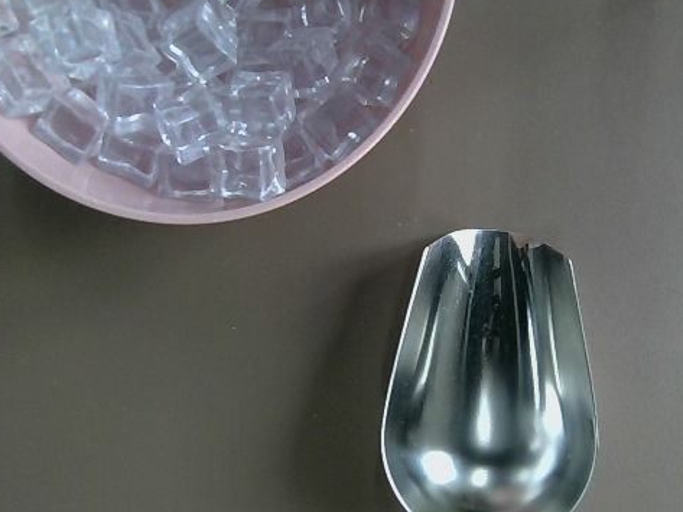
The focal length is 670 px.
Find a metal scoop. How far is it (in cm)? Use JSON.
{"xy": [488, 427], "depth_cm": 32.1}
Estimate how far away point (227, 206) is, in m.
0.256
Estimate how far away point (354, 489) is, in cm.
35.3
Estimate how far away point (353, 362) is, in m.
0.347
